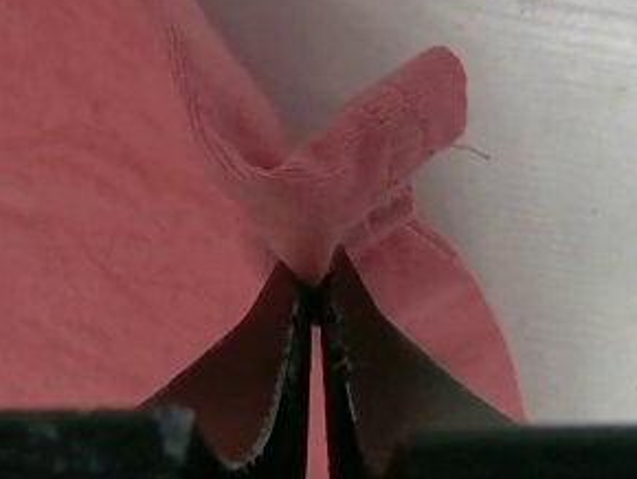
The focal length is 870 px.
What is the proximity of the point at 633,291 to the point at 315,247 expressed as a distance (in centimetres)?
13.1

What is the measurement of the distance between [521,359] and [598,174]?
0.066m

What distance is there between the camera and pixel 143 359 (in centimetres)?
27.3

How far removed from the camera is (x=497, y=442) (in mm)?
35

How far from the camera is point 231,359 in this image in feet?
0.323

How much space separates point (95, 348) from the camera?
27.4 cm

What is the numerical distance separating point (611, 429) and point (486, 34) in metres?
0.176

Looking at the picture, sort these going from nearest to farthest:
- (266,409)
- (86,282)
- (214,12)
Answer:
1. (266,409)
2. (214,12)
3. (86,282)

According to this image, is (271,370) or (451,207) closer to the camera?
(271,370)

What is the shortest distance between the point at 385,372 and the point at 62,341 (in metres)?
0.200

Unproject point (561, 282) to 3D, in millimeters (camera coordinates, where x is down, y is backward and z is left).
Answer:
(12, -242, -67)

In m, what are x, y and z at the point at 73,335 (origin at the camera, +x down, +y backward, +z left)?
(0.029, -0.272, 0.075)

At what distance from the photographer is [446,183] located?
22.5cm

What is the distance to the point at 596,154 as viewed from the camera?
21.7 cm

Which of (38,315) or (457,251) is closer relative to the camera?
(457,251)

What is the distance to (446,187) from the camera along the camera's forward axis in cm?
22.6

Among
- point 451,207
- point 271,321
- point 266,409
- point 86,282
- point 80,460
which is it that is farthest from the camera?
point 86,282

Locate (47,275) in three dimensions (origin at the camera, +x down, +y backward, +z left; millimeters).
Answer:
(10, -259, 80)

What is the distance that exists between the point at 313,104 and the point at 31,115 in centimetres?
7.5

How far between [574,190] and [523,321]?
1.83 inches

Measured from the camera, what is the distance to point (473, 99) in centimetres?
21.0

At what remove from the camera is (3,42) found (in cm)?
21.4
